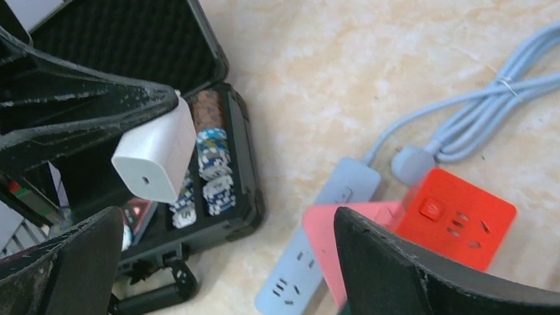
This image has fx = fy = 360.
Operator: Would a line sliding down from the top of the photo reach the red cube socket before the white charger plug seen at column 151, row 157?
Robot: no
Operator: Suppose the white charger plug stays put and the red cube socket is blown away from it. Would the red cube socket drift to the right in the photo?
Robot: yes
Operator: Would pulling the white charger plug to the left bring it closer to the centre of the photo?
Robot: no
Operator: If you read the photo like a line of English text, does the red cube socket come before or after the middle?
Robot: after
